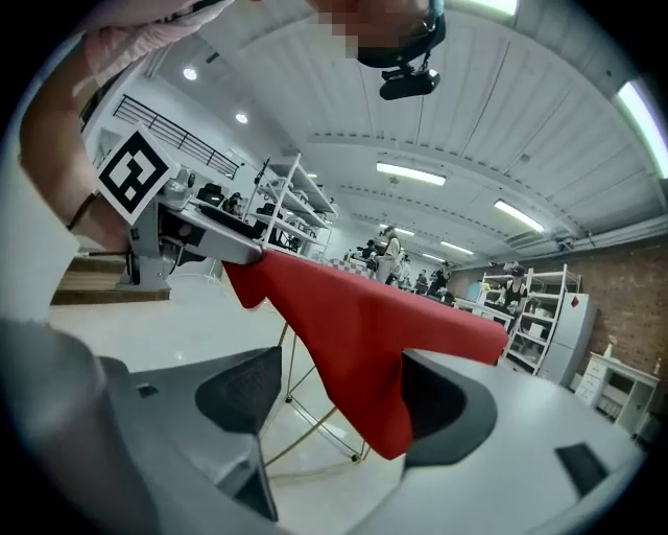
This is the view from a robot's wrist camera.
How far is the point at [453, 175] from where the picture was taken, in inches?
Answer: 96.9 in
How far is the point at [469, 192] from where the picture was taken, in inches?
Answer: 105.9 in
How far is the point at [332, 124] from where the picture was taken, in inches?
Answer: 93.2 in
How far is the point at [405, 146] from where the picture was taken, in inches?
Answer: 91.9 in
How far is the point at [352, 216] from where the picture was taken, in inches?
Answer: 222.6 in
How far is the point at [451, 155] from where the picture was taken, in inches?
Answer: 78.5 in
